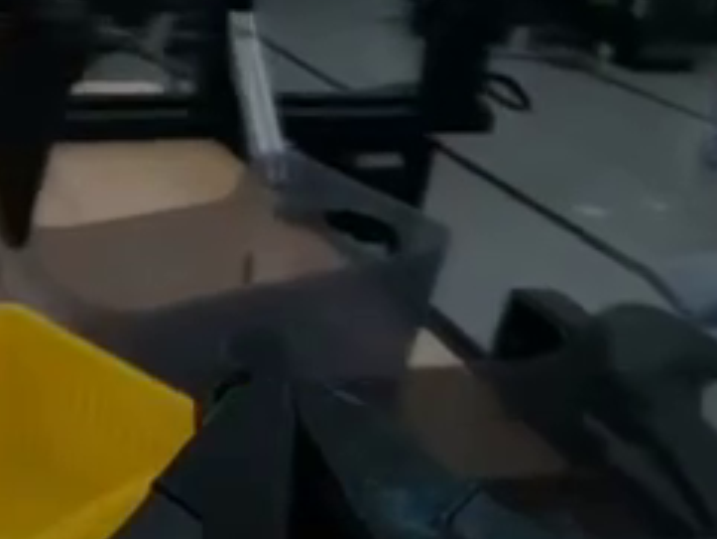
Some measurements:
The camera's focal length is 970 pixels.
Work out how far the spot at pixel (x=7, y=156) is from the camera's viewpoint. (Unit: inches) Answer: Looks like 13 in.
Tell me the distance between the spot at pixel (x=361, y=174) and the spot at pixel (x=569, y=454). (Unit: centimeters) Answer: That's roughly 50 cm.
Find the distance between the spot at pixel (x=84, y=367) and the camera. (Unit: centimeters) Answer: Somewhere near 33 cm.
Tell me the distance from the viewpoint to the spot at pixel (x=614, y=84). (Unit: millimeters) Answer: Depth: 4914 mm.
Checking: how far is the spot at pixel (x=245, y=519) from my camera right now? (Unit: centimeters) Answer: 7 cm or so.
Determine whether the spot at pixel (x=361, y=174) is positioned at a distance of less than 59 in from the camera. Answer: yes
